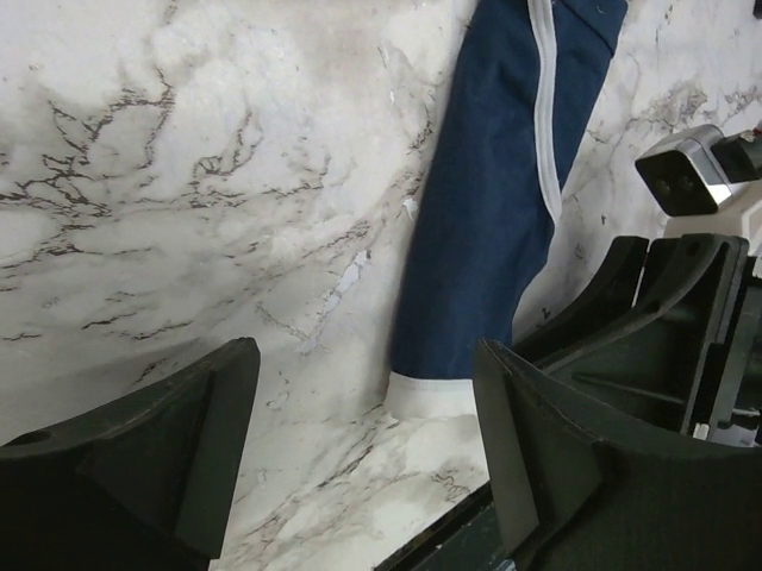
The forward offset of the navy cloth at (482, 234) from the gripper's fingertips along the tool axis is 66 millimeters.
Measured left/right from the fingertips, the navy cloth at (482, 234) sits 49 millimeters to the right.
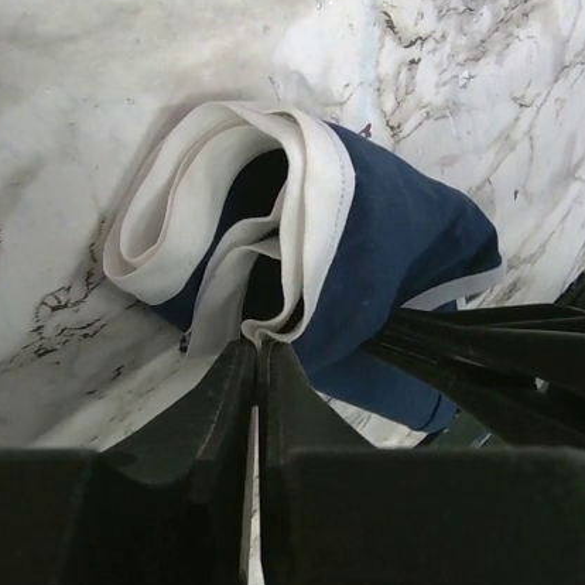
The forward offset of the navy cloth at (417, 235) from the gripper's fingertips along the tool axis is 45 millimeters.
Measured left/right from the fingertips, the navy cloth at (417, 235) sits 49 millimeters to the right.
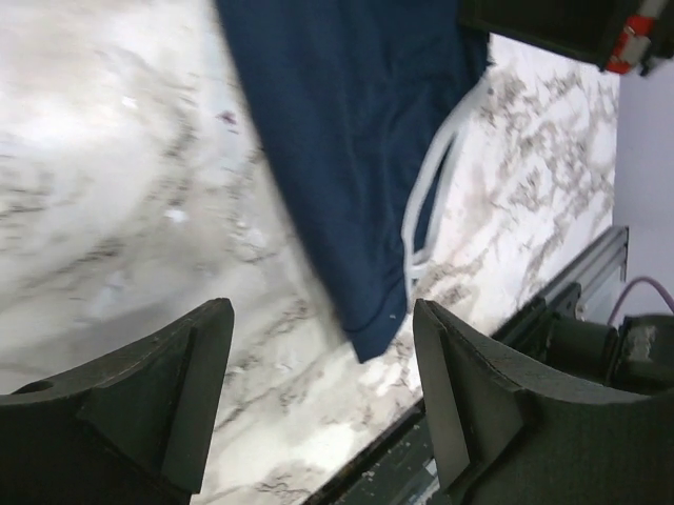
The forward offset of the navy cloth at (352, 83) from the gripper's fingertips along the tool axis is 120 millimeters.
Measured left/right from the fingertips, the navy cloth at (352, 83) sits 13 millimeters to the right.
